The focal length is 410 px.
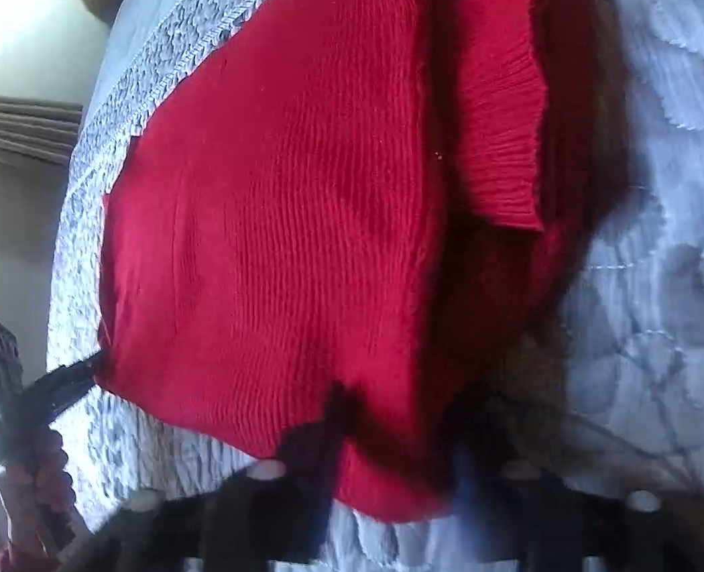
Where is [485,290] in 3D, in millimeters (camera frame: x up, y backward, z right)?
(-1, -94, 31)

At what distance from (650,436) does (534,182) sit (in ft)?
0.203

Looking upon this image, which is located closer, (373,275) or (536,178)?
(536,178)

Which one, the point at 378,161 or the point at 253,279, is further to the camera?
the point at 253,279

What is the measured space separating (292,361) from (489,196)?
0.270 ft

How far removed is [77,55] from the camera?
119.2cm

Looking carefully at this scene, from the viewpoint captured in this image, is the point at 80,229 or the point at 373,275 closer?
the point at 373,275

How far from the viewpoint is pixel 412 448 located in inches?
3.60

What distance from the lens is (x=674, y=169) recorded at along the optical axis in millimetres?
68

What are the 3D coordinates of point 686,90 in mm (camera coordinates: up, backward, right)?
(47, -64, 77)

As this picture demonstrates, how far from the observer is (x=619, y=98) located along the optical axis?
7.9 centimetres

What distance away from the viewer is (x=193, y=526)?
6.6 centimetres

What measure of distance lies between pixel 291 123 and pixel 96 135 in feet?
2.321

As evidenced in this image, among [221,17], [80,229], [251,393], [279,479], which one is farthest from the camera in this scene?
[80,229]

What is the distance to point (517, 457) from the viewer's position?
0.075 meters

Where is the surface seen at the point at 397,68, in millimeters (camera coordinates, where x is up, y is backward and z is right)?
(64, -108, 12)

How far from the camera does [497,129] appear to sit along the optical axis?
0.087 metres

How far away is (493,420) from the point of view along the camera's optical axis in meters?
0.096

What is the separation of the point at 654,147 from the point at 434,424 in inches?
3.34

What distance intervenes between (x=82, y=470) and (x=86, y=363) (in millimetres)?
298

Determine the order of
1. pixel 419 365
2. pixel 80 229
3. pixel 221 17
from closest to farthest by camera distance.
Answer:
1. pixel 419 365
2. pixel 221 17
3. pixel 80 229

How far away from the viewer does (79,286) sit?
0.547 meters

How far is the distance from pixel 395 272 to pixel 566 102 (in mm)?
61
